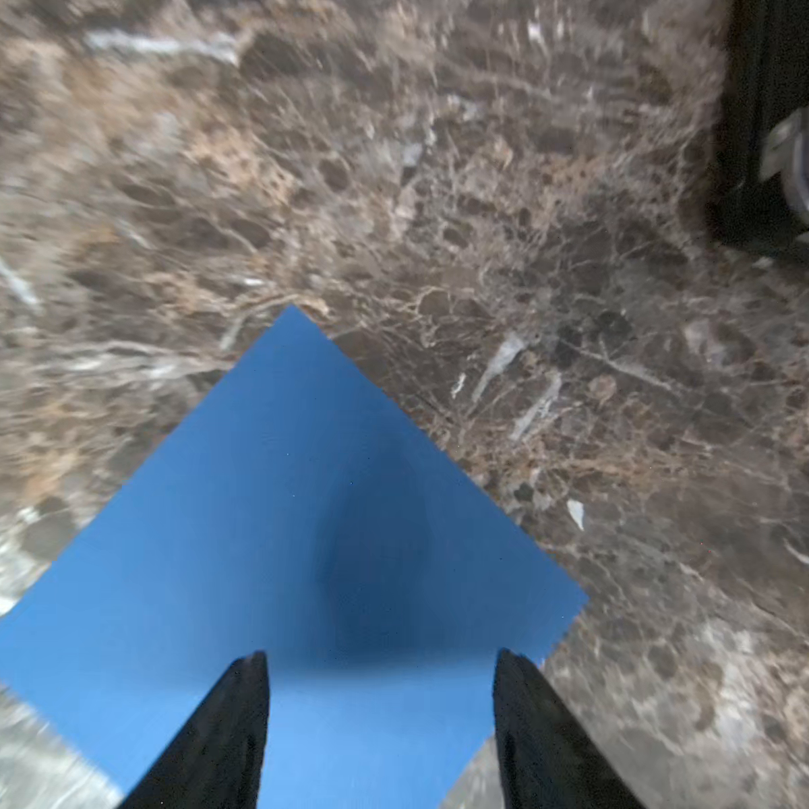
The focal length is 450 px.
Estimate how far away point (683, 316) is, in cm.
14.8
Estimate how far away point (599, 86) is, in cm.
15.0
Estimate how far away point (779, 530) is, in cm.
14.7
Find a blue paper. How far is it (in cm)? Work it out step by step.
Location: (297, 534)
Opposite edges: (131, 479), (457, 775)
Apparent span = √((457 − 131)² + (775 − 479)²) = 440 px
True span ≈ 12.0 cm
Depth = focal length × true span / apparent span = 450 × 12.0 / 440 = 12.3 cm
